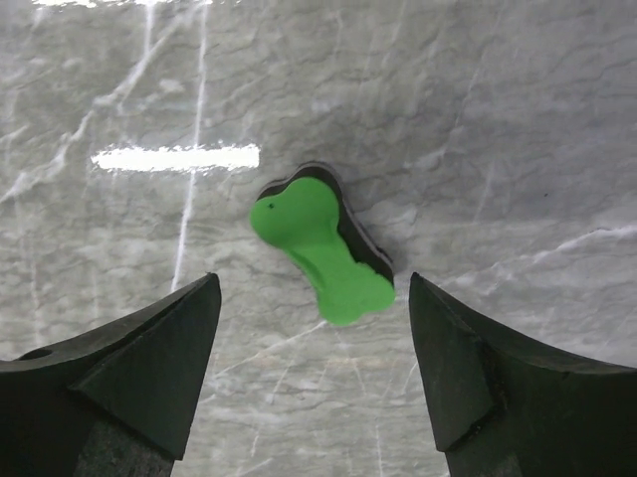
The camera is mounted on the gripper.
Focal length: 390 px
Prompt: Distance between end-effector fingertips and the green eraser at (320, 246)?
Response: ~19 millimetres

